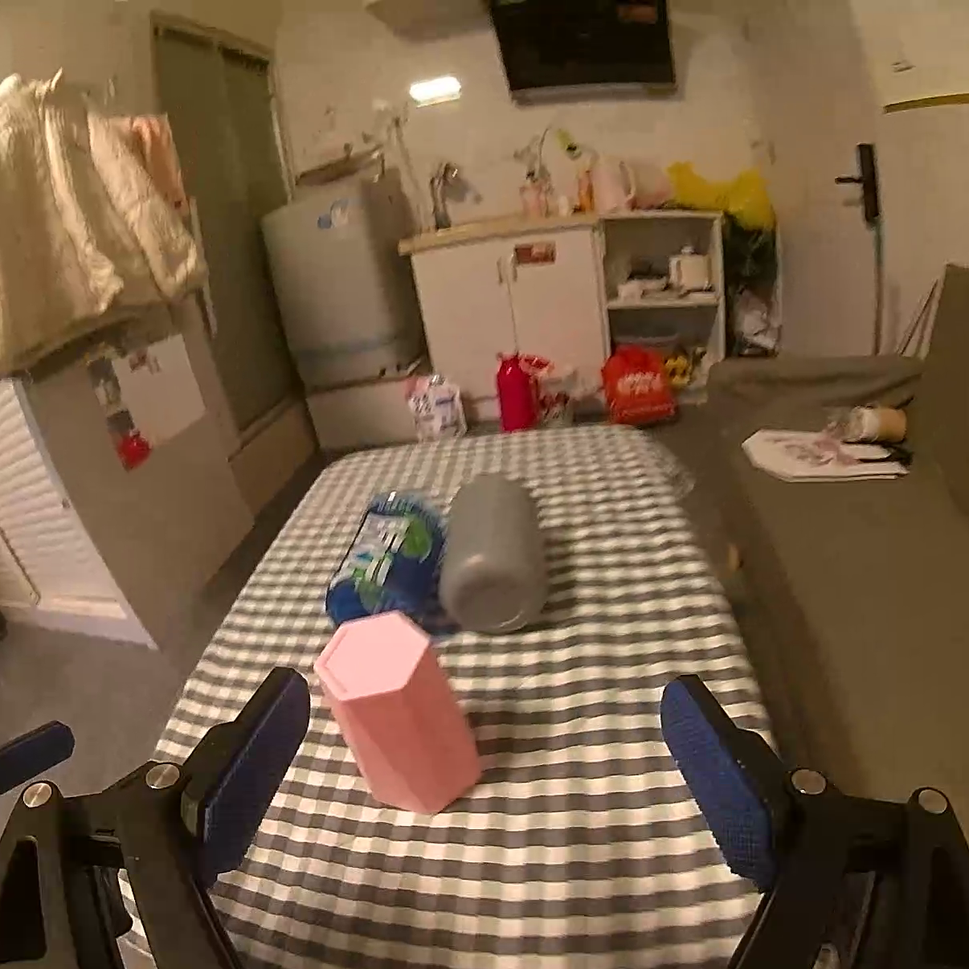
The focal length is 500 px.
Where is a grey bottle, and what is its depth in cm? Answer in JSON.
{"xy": [494, 562], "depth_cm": 30.3}
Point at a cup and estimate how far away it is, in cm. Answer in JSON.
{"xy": [400, 714], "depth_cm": 19.5}
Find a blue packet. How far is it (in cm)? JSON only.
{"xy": [387, 554], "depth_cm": 32.1}
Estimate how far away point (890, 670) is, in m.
0.432
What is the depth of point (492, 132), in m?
1.643
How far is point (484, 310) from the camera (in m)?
1.779
